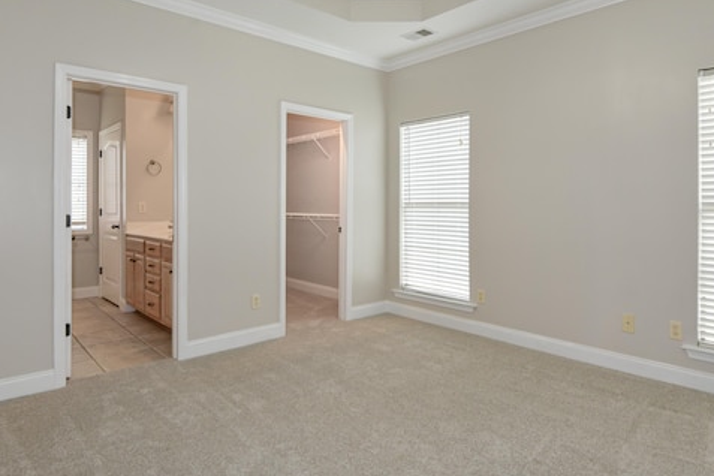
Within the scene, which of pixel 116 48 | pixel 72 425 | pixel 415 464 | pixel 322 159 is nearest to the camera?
pixel 415 464

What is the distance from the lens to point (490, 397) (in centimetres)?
299

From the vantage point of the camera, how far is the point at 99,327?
491cm

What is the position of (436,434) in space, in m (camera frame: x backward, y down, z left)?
(-2.54, 1.05, -0.43)

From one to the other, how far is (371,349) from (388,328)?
678 millimetres

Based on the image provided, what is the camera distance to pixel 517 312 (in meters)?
4.06

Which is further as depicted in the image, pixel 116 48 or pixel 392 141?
pixel 392 141

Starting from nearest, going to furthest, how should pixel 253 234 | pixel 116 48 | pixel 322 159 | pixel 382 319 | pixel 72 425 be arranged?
1. pixel 72 425
2. pixel 116 48
3. pixel 253 234
4. pixel 382 319
5. pixel 322 159

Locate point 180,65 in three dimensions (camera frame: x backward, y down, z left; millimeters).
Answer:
(-3694, -1378, 1394)

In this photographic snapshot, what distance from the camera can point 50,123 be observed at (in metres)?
3.15

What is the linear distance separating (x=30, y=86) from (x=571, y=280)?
4.09m

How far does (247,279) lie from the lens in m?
4.19

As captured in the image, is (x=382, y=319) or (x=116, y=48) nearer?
(x=116, y=48)

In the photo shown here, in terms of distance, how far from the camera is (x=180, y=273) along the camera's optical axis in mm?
3800

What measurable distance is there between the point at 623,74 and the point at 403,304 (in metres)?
3.08

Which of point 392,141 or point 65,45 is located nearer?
point 65,45

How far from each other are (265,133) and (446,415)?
281cm

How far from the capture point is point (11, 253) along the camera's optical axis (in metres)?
3.09

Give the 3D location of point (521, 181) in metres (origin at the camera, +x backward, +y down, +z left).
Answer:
(-3.96, -0.49, -1.44)

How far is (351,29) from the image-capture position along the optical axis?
13.4 ft

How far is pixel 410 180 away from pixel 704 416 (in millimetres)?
3239

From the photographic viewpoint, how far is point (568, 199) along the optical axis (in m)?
3.64

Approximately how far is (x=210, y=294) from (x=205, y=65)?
189cm
